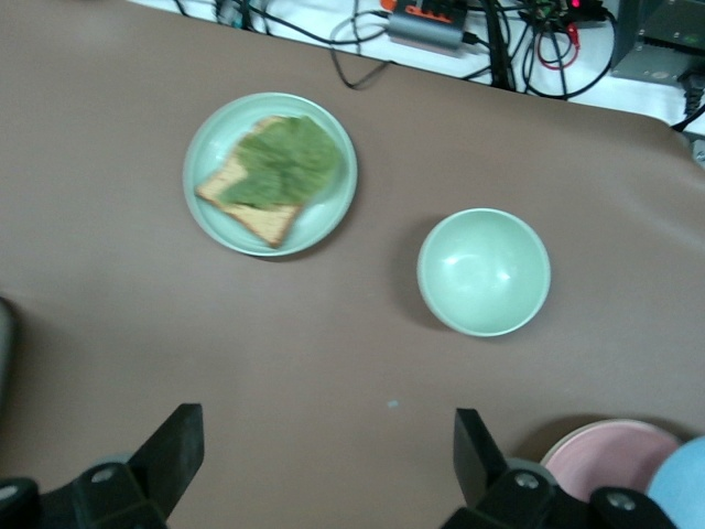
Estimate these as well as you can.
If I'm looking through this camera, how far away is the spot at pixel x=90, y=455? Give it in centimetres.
48.3 cm
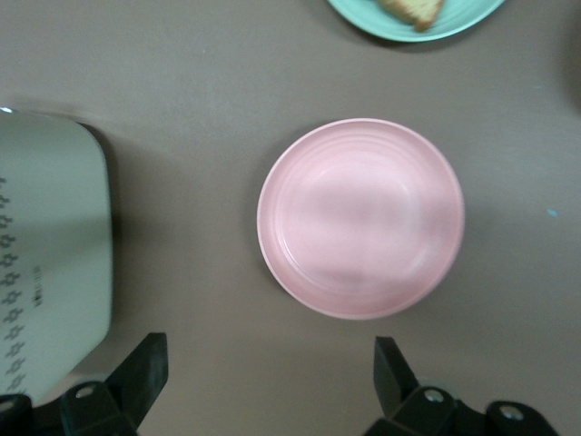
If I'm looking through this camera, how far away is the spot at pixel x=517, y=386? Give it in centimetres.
38.8 cm
